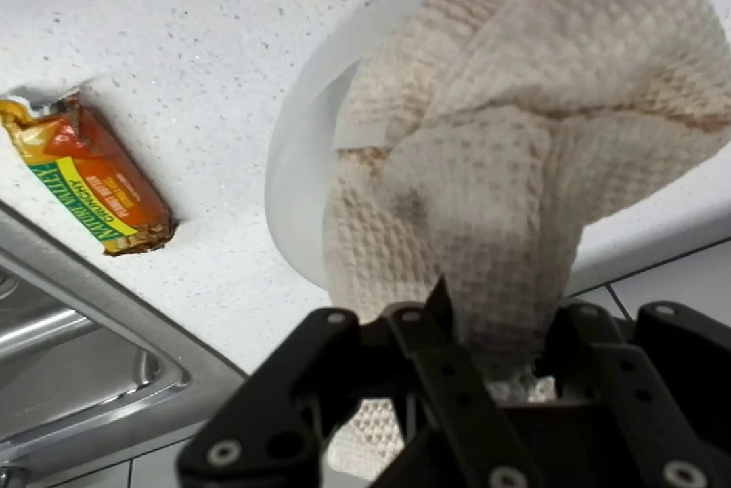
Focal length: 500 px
the wrapper near (100, 183) estimated length (centimetres) = 10.8
width (the wrapper near (100, 183)) (centimetres) = 4.3
lens-to-wrapper near (100, 183) distance (centimetres) = 26.2
